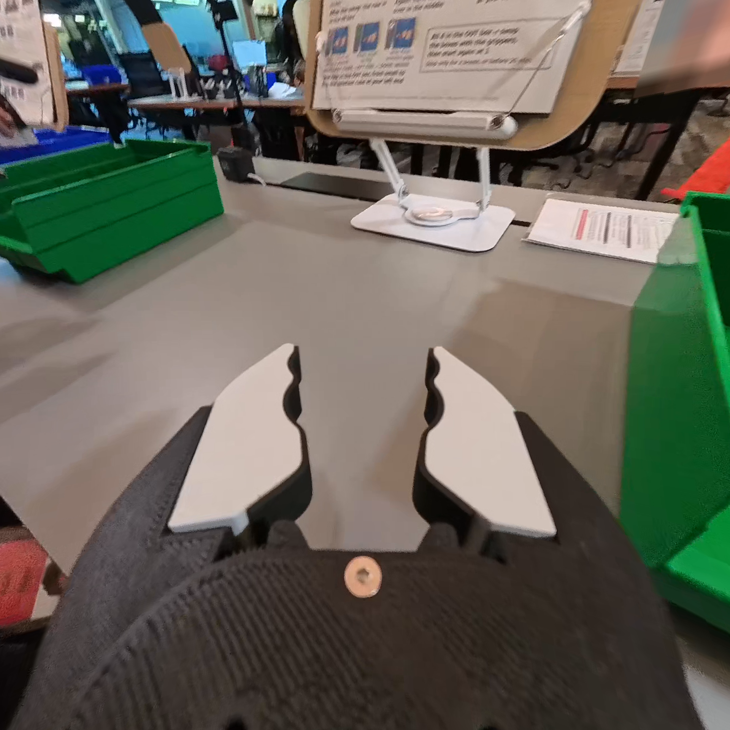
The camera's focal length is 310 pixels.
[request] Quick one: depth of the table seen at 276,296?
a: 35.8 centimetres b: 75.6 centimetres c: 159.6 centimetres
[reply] a: 35.8 centimetres
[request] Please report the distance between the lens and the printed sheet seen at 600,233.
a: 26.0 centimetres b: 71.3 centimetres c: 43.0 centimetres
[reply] c: 43.0 centimetres
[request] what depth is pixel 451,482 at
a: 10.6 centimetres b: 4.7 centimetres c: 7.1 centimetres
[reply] c: 7.1 centimetres
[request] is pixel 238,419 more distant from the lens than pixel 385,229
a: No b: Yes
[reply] a: No
